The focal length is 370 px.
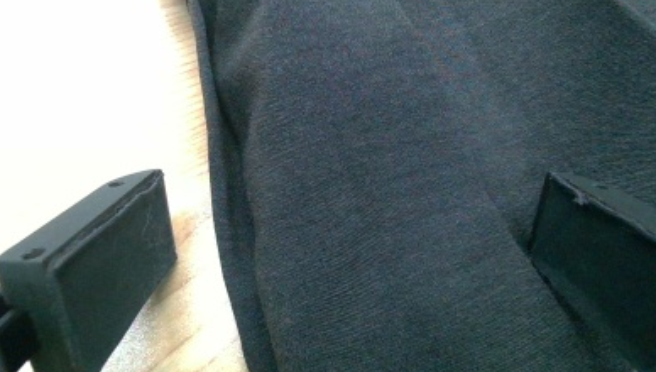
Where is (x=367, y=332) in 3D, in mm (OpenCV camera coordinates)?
(9, 32, 79)

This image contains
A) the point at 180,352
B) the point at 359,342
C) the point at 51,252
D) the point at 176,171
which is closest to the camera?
the point at 51,252

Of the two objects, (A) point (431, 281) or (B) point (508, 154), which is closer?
(A) point (431, 281)

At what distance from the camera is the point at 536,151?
0.364 feet

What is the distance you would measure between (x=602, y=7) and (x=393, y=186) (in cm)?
9.8

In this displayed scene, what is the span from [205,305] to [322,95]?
0.061 meters

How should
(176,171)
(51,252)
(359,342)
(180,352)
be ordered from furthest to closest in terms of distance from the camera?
(176,171) > (180,352) > (359,342) > (51,252)

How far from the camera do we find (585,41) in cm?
12.1

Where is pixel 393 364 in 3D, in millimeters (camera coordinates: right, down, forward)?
(14, 38, 78)

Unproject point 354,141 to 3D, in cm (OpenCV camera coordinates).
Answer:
(0.7, -1.2, 9.5)

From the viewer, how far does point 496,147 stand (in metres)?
0.109

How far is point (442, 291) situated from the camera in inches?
3.25

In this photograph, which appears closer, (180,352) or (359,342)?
(359,342)

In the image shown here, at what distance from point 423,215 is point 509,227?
0.025 m

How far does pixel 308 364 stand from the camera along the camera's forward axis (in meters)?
0.077

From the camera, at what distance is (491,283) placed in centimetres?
8.4

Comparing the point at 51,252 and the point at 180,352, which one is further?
the point at 180,352

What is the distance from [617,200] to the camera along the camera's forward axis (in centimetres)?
7.3

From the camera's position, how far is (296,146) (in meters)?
0.093

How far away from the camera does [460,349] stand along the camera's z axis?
0.257ft

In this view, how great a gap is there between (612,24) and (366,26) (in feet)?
0.264

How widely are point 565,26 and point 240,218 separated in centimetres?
12.7

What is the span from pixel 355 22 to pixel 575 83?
0.074m
